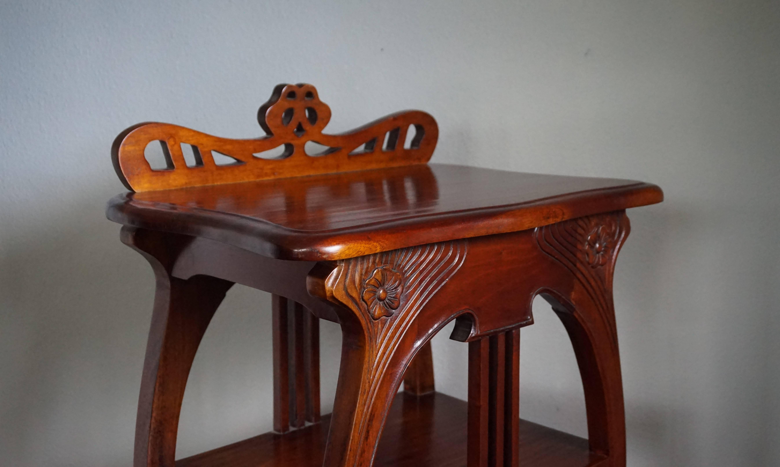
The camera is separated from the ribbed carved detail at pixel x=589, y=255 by 49 in.
